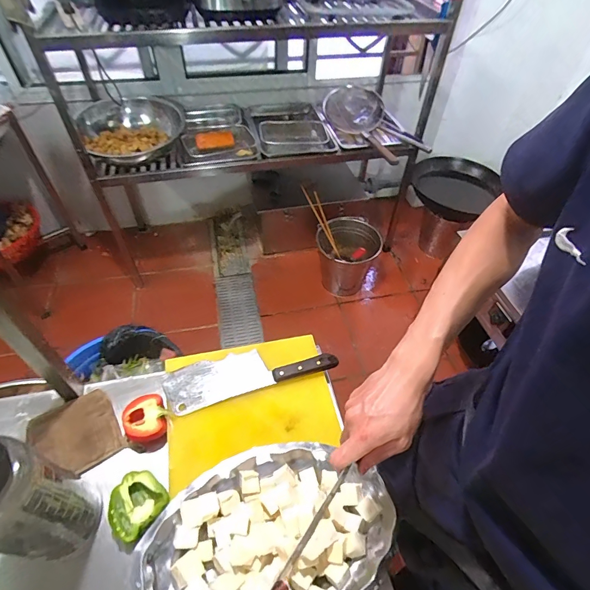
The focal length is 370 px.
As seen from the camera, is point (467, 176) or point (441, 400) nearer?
point (441, 400)

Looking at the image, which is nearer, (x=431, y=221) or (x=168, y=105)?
(x=168, y=105)

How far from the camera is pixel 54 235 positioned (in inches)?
74.08

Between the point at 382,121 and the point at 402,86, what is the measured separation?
0.29 meters

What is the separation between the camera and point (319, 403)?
675mm

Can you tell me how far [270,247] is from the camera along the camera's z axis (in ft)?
6.77

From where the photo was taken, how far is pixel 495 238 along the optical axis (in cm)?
43.6

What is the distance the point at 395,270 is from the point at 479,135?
32.52 inches

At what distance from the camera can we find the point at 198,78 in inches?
66.63

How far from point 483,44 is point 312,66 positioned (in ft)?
2.66

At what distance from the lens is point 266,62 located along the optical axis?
70.37 inches

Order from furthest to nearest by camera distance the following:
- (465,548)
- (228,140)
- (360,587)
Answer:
1. (228,140)
2. (360,587)
3. (465,548)

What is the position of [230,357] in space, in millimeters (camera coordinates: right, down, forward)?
(-128, 125, 733)

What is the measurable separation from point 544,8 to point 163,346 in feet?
7.03

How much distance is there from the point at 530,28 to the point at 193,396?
2141 mm

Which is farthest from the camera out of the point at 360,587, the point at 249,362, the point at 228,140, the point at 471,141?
the point at 471,141

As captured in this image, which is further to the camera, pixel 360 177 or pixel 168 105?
pixel 360 177

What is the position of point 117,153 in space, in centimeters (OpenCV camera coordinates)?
(-66.8, -53.3, 138.9)

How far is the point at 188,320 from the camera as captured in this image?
6.185ft

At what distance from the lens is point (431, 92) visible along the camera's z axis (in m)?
1.53

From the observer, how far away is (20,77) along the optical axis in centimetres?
138.7

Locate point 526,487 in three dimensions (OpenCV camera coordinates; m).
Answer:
(0.191, 0.159, 0.305)

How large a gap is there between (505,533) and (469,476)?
5.2 cm
